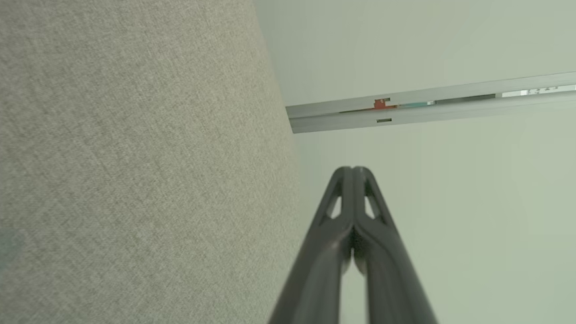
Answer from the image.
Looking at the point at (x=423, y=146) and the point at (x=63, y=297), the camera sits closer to the point at (x=63, y=297).
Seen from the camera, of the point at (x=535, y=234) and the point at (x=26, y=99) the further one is the point at (x=535, y=234).
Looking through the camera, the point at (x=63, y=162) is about 15.8 cm away.
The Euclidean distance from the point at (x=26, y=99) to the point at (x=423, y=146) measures 73.1 cm.
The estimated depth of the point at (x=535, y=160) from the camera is 67.8 cm.
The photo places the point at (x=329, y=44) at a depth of 67.0 cm.
